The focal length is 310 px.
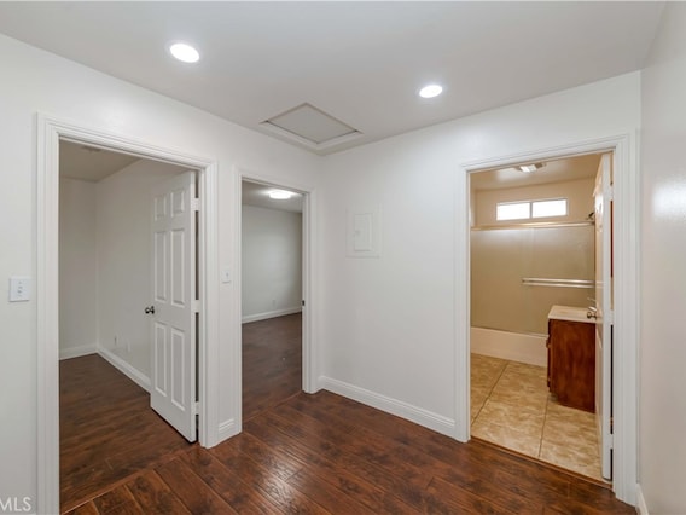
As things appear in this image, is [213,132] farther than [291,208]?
No

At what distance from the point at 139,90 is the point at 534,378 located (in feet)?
15.2

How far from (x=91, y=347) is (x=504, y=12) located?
18.7 feet

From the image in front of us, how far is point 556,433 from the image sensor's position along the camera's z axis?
2.61 metres

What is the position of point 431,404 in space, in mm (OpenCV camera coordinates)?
(722, 1214, 2622)

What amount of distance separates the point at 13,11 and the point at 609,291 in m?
3.42

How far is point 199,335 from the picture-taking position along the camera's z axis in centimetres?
229

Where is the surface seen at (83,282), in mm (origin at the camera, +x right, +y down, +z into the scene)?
(-3693, 355, 4227)

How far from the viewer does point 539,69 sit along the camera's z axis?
1.85 m

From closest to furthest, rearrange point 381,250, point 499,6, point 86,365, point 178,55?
point 499,6 → point 178,55 → point 381,250 → point 86,365

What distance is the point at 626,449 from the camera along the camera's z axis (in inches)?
75.4

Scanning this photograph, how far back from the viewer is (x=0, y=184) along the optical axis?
1403 millimetres

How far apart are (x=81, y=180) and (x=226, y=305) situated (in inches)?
143

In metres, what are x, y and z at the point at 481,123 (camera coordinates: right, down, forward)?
(1.02, -0.99, 2.38)

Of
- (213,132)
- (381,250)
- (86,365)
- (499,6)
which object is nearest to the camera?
(499,6)

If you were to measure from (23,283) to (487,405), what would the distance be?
141 inches

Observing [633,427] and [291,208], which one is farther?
[291,208]

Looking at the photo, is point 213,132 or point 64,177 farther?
point 64,177

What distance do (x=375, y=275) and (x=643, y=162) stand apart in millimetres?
1902

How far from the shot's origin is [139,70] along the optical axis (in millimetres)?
1741

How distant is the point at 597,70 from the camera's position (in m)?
1.87

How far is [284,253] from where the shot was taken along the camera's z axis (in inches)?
297

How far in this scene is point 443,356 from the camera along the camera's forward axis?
2.56m
